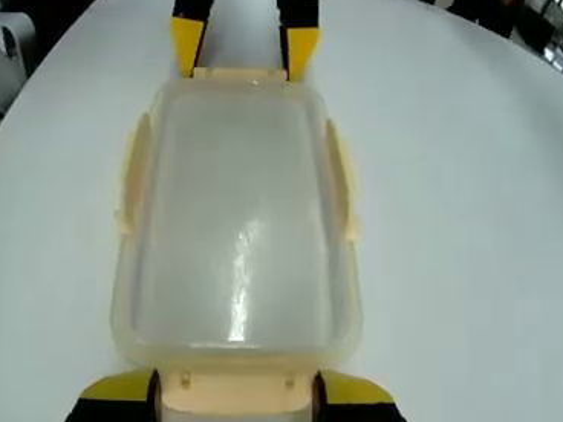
Prompt: Report the depth value at point x=42, y=69.
a) 30 cm b) 21 cm
Response: b)

Prompt: Give me the range from the camera to point x=289, y=22.
a) 76 cm b) 158 cm c) 17 cm d) 36 cm
Response: c)

Prompt: How far back from the lens is point x=106, y=343?
a) 12 cm b) 22 cm
Response: a)

Prompt: How far does point x=159, y=268 lie from the point of view of this shot?
a) 14 cm b) 4 cm c) 7 cm d) 2 cm
Response: a)

Prompt: Now find how far point x=106, y=343 is from point x=42, y=69.
a) 14 cm b) 4 cm c) 8 cm d) 25 cm
Response: d)

Prompt: What is the distance between the camera and point x=124, y=245?
a) 25 cm b) 45 cm c) 80 cm d) 14 cm
Response: d)

Prompt: Find the distance between point x=159, y=268 and point x=247, y=103.
a) 5 cm b) 7 cm c) 12 cm d) 3 cm
Response: c)

